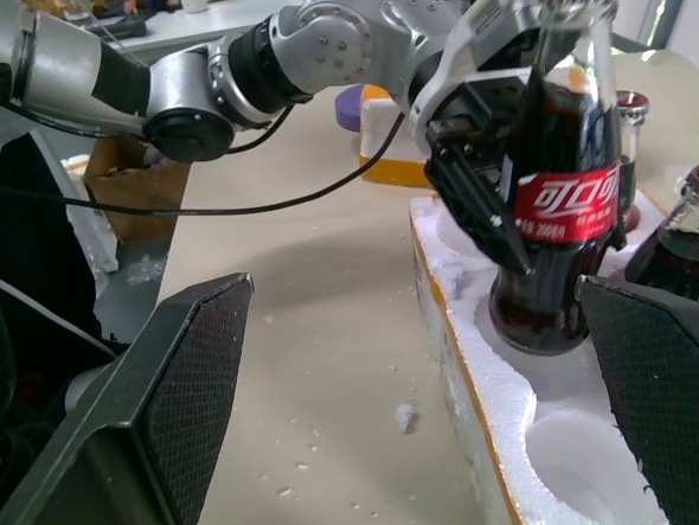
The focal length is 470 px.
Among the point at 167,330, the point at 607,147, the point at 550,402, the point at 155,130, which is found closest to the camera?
the point at 167,330

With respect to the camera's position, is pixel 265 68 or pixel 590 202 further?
pixel 265 68

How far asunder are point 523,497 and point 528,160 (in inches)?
5.62

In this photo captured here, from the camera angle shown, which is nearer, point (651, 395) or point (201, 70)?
point (651, 395)

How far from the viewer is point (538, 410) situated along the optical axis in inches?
9.91

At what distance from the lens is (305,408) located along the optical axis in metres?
0.34

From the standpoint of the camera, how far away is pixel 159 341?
0.07 metres

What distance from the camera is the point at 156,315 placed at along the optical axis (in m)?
0.07

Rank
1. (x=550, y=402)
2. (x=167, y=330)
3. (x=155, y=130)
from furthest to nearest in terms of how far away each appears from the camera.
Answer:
(x=155, y=130) → (x=550, y=402) → (x=167, y=330)

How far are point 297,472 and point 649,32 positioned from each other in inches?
39.48

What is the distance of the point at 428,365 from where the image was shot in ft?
1.17

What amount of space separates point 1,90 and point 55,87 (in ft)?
0.10

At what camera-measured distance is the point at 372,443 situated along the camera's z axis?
0.32 meters

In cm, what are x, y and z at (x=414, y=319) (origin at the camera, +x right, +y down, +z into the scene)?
(5.4, 4.7, 39.3)

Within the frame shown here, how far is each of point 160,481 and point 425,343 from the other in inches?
12.84

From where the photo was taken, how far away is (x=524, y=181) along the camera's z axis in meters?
0.21

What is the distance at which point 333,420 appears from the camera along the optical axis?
332 mm

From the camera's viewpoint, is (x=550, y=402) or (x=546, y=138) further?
(x=550, y=402)

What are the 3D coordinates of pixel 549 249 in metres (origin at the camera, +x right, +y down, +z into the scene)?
(0.093, -0.006, 0.218)

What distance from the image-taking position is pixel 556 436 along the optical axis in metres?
0.24

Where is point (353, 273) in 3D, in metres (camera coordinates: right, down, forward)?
(0.004, 0.010, 0.438)

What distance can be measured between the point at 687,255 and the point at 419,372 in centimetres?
18.7

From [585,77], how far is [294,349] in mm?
280
